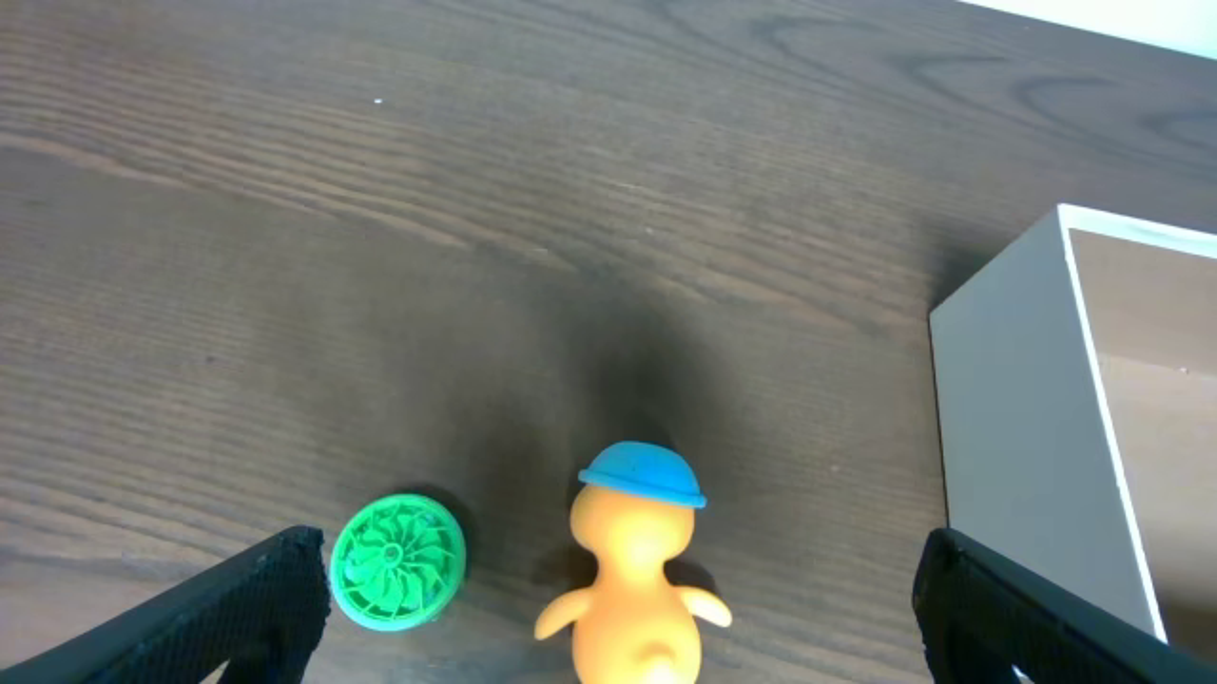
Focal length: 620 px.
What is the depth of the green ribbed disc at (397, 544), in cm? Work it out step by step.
Physical size: about 5.2 cm
Endpoints: (397, 494), (397, 631)
Size in the image = 631 - 494 = 137 px
Depth = focal length * physical size / size in the image = 620 * 5.2 / 137 = 23.5 cm
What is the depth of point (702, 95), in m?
0.420
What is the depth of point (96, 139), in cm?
34.5
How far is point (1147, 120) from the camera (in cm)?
46.7
